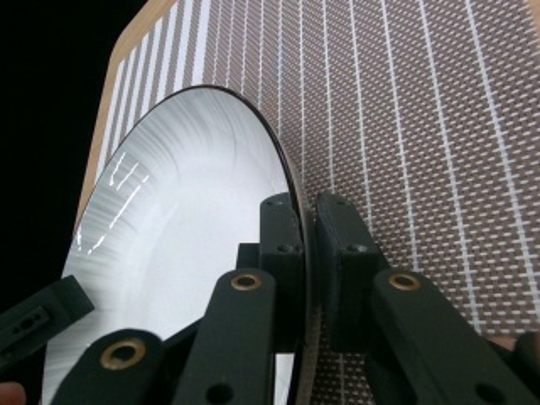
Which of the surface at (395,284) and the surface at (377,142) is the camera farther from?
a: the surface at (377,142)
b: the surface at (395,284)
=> a
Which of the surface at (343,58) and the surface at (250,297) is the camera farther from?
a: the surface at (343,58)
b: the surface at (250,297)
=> a
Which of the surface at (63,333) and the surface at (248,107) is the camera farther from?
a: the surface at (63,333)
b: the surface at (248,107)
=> a
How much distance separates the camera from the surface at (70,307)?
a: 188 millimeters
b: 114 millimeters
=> a
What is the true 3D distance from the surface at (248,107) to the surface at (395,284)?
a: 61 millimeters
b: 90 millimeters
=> a
